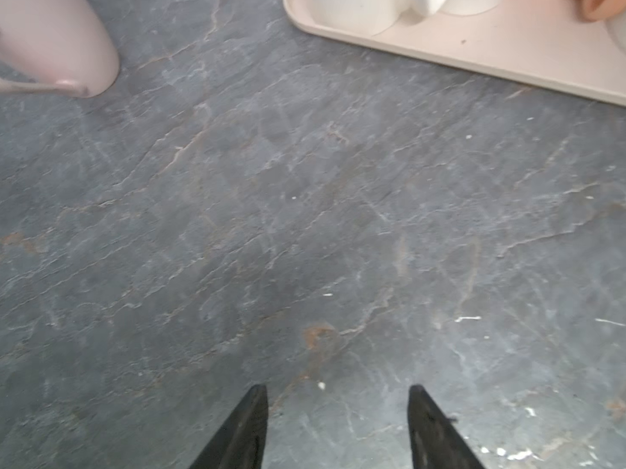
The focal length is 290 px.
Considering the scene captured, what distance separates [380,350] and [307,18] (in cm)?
25.7

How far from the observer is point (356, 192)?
21.0 centimetres

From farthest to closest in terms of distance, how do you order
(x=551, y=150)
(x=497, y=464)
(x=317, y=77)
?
(x=317, y=77), (x=551, y=150), (x=497, y=464)

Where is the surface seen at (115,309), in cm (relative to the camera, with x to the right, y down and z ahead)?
(-14.1, 5.1, 22.1)

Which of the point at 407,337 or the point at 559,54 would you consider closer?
the point at 407,337

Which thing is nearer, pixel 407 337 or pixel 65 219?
pixel 407 337

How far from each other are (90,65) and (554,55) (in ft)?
1.211

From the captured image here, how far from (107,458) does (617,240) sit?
35.7 centimetres

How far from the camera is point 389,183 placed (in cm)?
20.7

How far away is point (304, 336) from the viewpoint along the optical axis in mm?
193

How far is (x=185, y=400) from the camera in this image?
197 millimetres

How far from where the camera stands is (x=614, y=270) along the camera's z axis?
16.7 cm

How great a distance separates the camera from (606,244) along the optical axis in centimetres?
17.1

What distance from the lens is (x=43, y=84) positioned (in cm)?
22.6

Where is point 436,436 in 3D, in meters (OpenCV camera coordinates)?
(0.030, 0.046, 0.067)

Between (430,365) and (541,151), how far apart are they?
0.162 m

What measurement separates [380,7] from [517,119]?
0.131 m

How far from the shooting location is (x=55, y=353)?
0.221 meters

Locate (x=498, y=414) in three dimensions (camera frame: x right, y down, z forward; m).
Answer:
(0.111, 0.100, 0.162)

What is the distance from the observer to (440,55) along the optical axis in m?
0.213

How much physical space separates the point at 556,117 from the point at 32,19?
1.201ft

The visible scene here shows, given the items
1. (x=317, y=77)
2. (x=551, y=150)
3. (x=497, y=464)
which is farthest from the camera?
(x=317, y=77)
